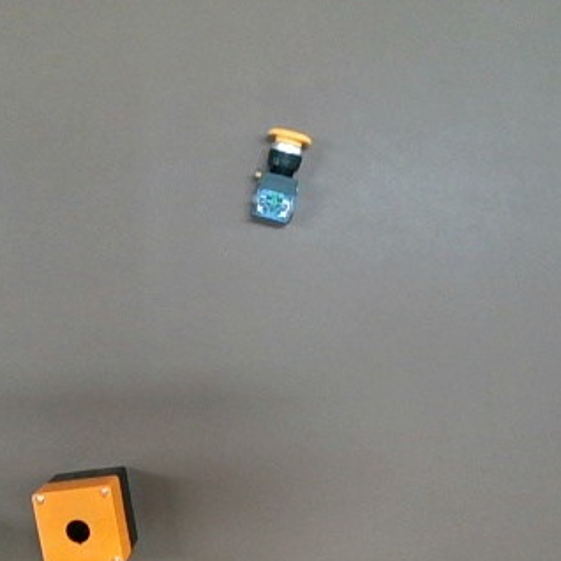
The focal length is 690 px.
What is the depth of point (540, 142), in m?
0.600
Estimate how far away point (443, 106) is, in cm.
59.9
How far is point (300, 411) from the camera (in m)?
0.645
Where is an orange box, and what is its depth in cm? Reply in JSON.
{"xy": [83, 508], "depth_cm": 60.0}
